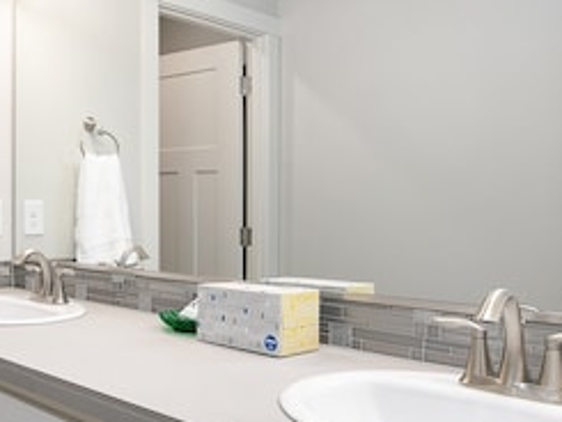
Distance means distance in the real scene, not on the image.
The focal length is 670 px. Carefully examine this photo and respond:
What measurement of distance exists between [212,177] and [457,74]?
0.63 m

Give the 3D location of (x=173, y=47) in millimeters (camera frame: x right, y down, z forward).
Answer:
(-288, -427, 1735)

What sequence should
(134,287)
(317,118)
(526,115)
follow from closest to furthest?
(526,115) → (317,118) → (134,287)

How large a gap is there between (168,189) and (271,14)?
52cm

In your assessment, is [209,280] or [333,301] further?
[209,280]

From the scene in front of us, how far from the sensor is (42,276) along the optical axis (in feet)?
6.13

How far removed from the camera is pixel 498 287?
1230 mm

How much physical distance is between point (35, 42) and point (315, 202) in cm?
119

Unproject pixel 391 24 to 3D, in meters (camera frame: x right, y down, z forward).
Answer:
(0.20, -0.36, 1.36)

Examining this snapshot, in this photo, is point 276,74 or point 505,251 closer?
point 505,251

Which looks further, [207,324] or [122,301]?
[122,301]

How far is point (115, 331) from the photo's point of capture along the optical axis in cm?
146

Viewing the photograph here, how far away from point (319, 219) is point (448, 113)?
0.34 m

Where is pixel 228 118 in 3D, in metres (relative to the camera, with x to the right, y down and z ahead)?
(-0.14, -0.22, 1.63)

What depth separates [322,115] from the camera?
57.3 inches

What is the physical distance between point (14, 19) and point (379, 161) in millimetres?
1431

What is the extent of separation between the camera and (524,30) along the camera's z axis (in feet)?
4.04

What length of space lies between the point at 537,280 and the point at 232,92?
0.77 metres

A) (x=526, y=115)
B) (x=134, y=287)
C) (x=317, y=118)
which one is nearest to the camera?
(x=526, y=115)

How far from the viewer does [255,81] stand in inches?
61.6

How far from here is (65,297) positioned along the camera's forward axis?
1.89 metres

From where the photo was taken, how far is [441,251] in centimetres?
131

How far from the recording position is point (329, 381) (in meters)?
1.04
